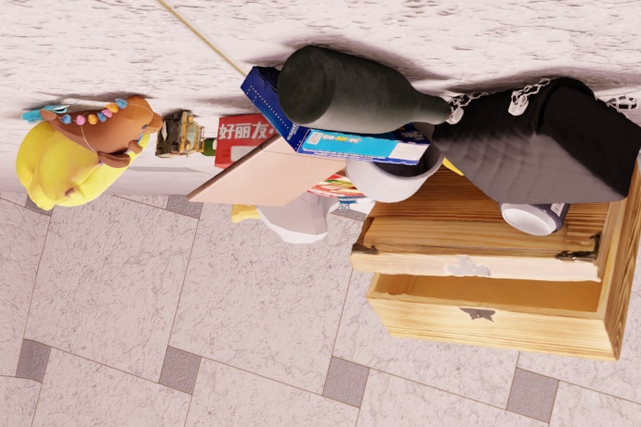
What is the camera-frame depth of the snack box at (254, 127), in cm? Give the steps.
Edges: (215, 153), (364, 197)
True span across the line of sight: about 18.6 cm
Span in pixels = sqrt((364 - 215)^2 + (197 - 153)^2) = 155 px
Focal length: about 850 px
Depth = focal length * true span / span in pixels = 850 * 18.6 / 155 = 102.0 cm
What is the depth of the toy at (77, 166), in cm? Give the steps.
Edges: (22, 140), (107, 189)
True span across the line of sight: about 11.1 cm
Span in pixels = sqrt((107 - 22)^2 + (189 - 140)^2) = 98 px
Depth = focal length * true span / span in pixels = 850 * 11.1 / 98 = 96.3 cm
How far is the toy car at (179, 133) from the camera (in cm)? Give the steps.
Edges: (156, 137), (204, 136)
True span across the line of sight: about 5.3 cm
Span in pixels = sqrt((204 - 156)^2 + (137 - 136)^2) = 48 px
Depth = focal length * true span / span in pixels = 850 * 5.3 / 48 = 93.9 cm
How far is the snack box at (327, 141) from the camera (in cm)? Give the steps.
Edges: (240, 86), (419, 161)
True span across the line of sight: about 15.5 cm
Span in pixels = sqrt((419 - 240)^2 + (161 - 86)^2) = 194 px
Depth = focal length * true span / span in pixels = 850 * 15.5 / 194 = 67.9 cm
